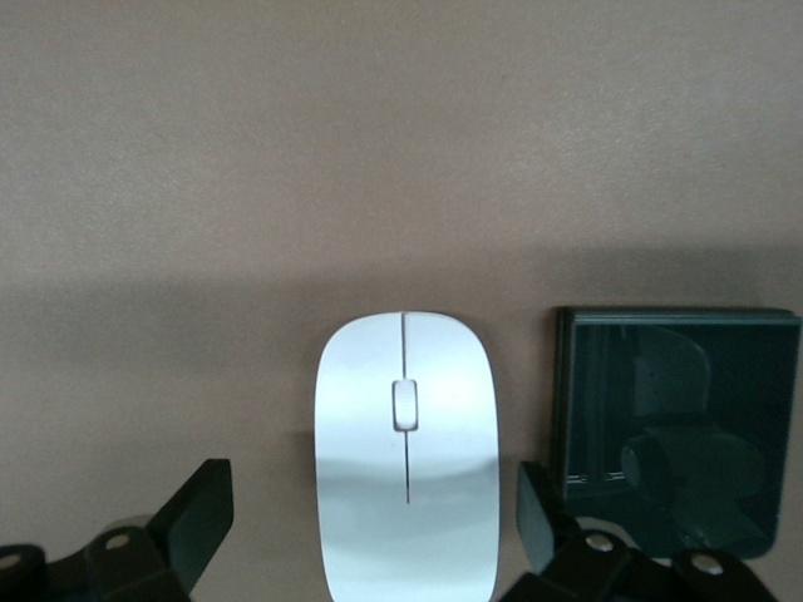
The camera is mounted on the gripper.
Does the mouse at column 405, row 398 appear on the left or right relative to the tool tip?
Right.
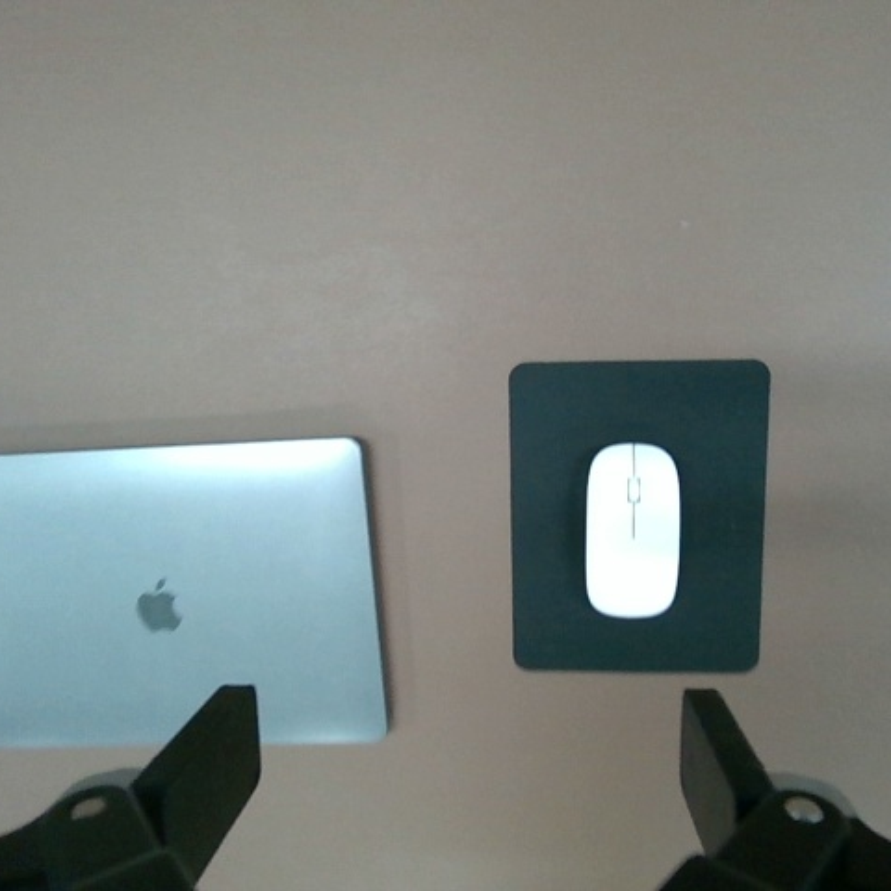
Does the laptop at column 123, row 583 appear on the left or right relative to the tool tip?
Left.
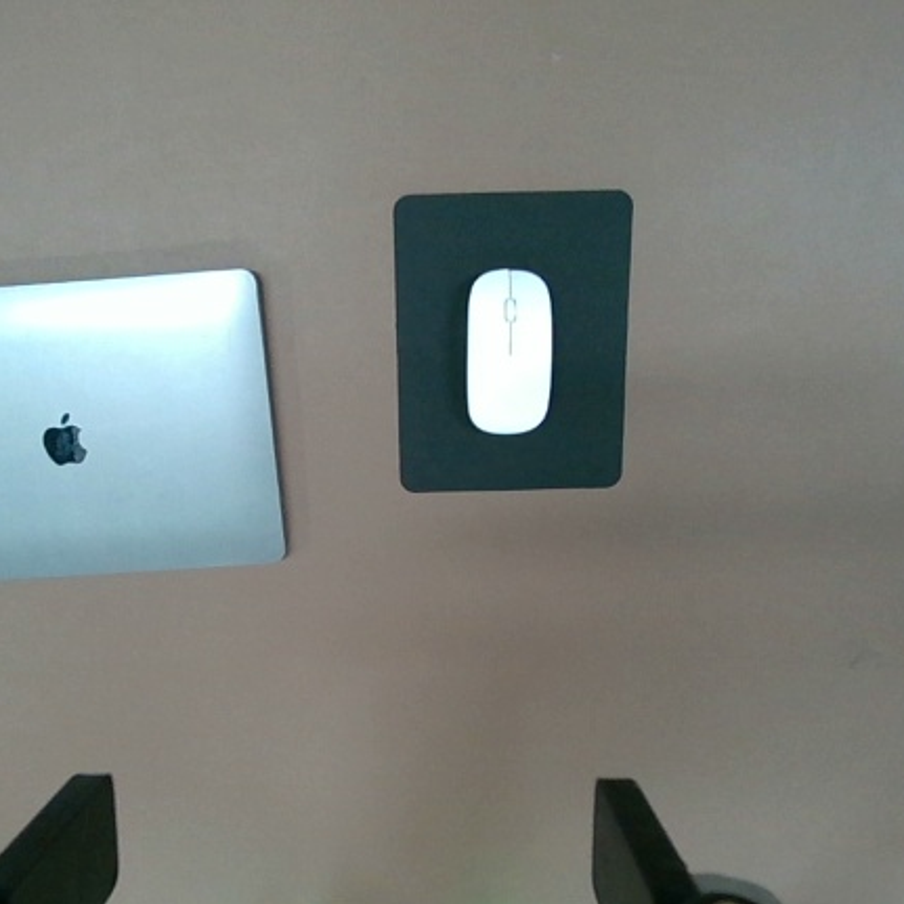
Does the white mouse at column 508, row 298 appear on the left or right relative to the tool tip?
Right.
